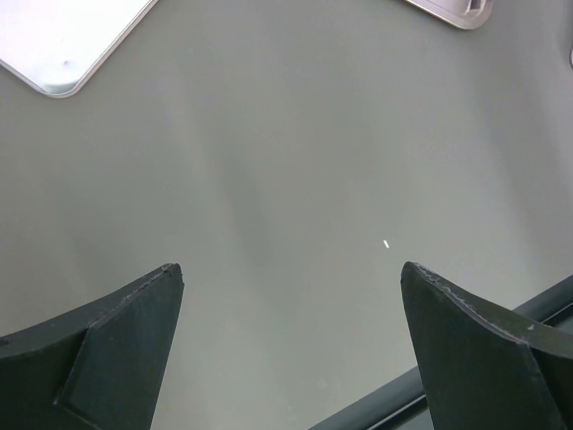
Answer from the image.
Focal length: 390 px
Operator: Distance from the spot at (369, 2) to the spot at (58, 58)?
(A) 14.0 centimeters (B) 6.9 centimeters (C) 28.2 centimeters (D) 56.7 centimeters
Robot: (C)
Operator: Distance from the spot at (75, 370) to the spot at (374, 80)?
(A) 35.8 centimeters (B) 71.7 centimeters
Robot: (A)
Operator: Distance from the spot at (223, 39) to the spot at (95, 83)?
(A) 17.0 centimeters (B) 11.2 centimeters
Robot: (B)
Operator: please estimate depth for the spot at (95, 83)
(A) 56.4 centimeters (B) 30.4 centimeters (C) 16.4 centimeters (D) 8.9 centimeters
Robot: (B)
